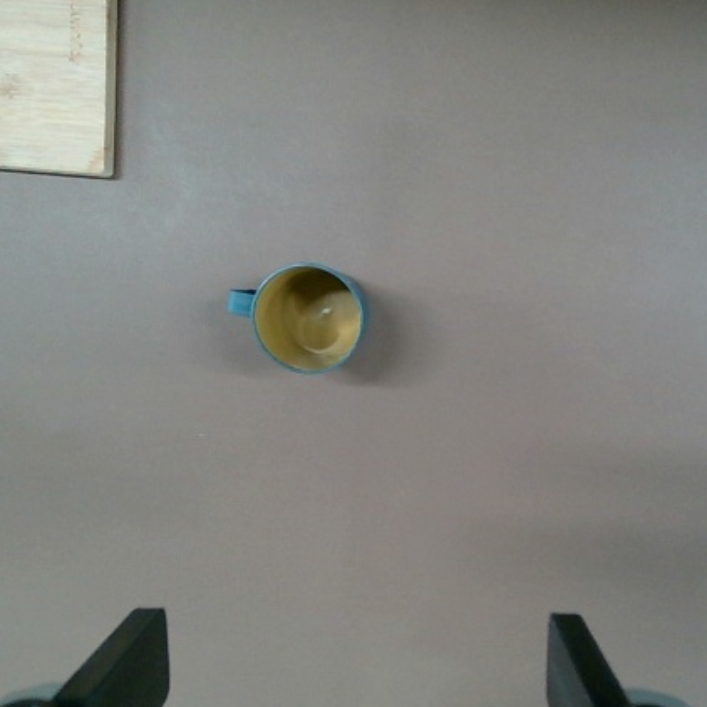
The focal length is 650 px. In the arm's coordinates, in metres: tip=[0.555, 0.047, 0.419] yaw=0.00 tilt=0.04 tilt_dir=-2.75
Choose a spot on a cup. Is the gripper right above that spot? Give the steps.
Cup: at (310, 315)
Going straight down, the gripper lands at: (408, 395)
Gap right in the image ≈ -0.085 m
Gap up in the image ≈ 0.072 m
Image right, in the arm's axes = (cos(yaw), sin(yaw)) = (cos(0.00), sin(0.00)) = (1.000, 0.000)
Image up, in the arm's axes = (-sin(yaw), cos(yaw)) = (0.000, 1.000)
Move = gap right * image right + gap up * image up = -0.085 * (1.000, 0.000) + 0.072 * (0.000, 1.000) = (-0.085, 0.072) m
Goal = tip + move = (0.555, 0.047) + (-0.085, 0.072) = (0.470, 0.119) m
Length of the move = sqrt((-0.085)^2 + 0.072^2) = 0.111 m
Lined up (within 0.02 m)? 0.111 >= 0.02, so no
